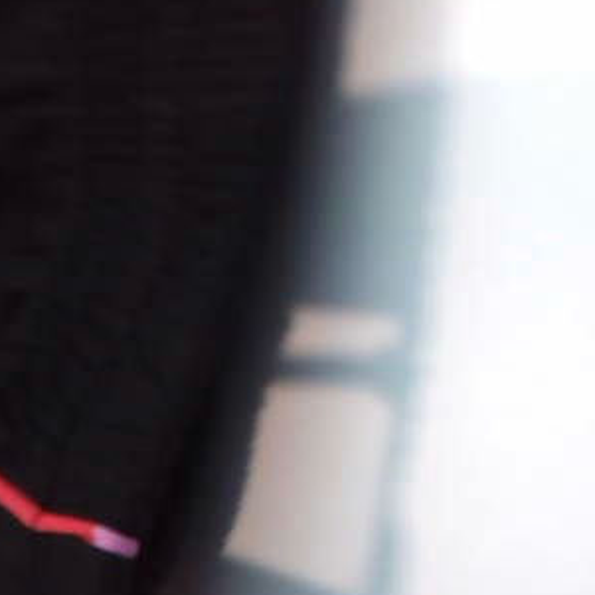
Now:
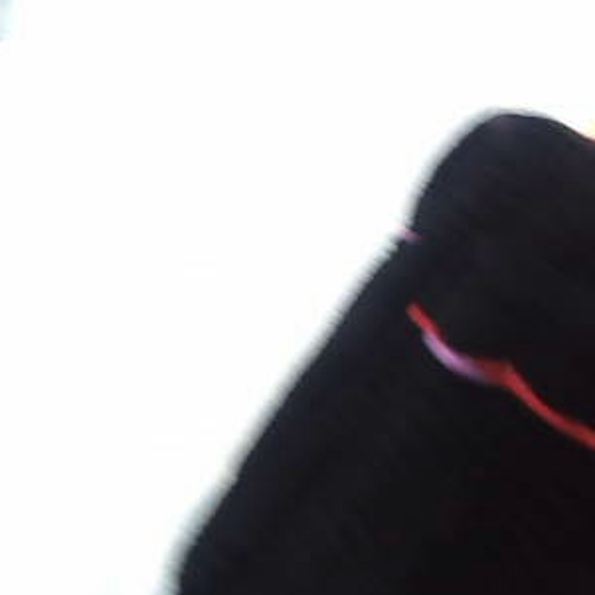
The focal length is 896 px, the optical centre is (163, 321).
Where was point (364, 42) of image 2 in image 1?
out of view
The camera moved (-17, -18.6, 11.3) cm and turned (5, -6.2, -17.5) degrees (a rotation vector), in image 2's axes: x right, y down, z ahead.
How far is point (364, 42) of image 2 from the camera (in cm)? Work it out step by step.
Same point in image 1: out of view, so can't triangulate
Estimated depth ≈ 31.4 cm
